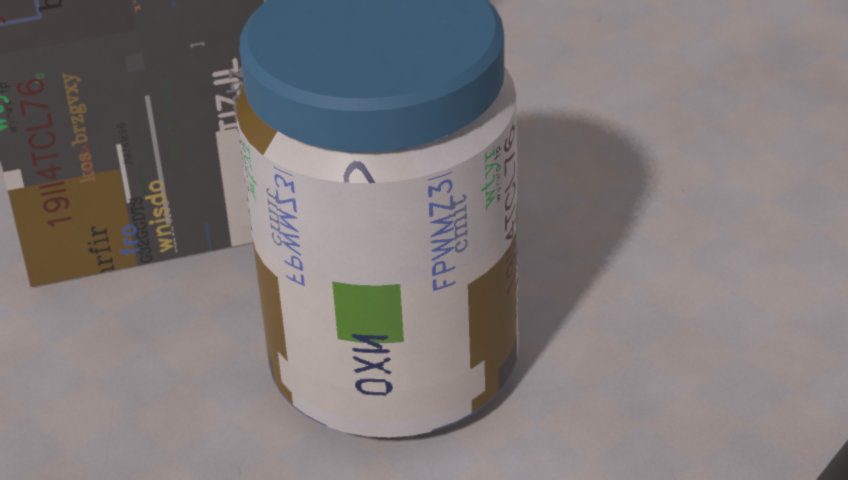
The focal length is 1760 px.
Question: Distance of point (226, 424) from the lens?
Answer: 46.4cm

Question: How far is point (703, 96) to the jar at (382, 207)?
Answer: 20.1cm

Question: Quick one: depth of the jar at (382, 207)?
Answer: 40.3cm

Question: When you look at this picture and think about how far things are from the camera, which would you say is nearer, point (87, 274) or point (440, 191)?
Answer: point (440, 191)

